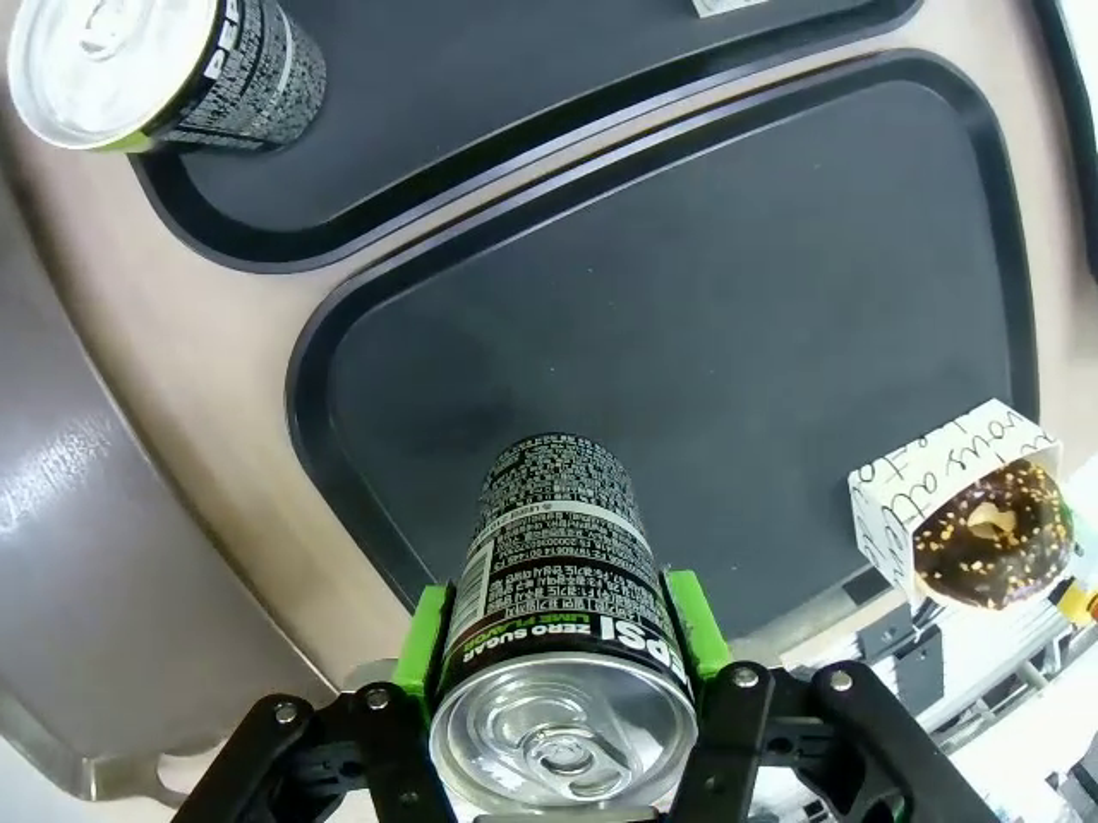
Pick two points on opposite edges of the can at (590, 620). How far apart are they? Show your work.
Physical size ≈ 4.2 cm
Edge pixels: (450, 626), (670, 617)
Size in pixels = √((670 - 450)² + (626 - 617)²) = 220 px
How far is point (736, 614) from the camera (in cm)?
31.3
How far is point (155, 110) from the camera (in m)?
0.085
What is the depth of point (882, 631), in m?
0.557
